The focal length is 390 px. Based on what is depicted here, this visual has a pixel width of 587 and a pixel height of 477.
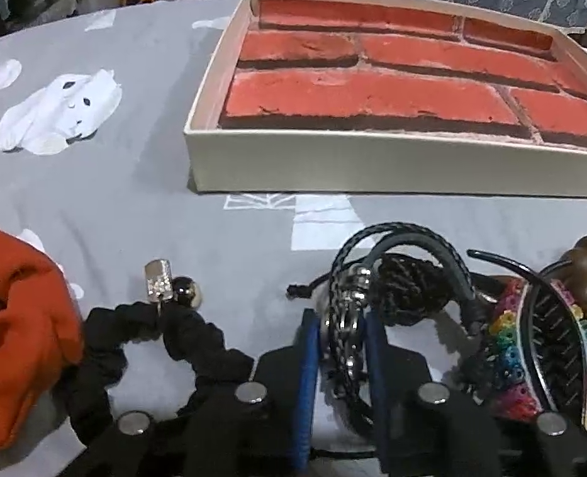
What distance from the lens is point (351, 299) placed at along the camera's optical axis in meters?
0.11

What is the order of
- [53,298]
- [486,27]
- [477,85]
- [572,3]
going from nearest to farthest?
[53,298], [477,85], [486,27], [572,3]

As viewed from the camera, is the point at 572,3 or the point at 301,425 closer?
the point at 301,425

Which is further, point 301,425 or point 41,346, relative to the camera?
point 41,346

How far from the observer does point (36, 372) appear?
0.289 feet

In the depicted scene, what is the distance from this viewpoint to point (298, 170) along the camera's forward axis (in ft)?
0.55

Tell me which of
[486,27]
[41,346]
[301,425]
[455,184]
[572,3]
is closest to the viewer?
[301,425]

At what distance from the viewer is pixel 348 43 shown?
288 millimetres

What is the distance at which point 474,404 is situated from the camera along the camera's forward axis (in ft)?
0.22

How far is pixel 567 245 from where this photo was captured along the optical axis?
158 millimetres

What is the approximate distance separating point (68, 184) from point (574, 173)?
0.884 ft

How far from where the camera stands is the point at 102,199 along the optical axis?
17.5 centimetres

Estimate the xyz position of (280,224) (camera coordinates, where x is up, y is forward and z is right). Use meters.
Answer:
(0.006, 0.167, -0.006)

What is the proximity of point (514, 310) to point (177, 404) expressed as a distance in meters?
0.11

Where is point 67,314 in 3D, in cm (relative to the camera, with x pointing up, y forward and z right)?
(-2.7, 11.5, -7.8)

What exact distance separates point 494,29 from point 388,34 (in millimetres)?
123

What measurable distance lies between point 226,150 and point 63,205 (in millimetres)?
93

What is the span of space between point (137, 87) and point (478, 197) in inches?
9.02

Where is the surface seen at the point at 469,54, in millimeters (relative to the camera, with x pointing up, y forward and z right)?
(165, 292, 154)

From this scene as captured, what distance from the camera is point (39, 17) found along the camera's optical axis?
4.807 ft

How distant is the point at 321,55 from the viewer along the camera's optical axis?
27.2cm

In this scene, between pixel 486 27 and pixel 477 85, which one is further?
pixel 486 27

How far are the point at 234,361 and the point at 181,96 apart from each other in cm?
18.5
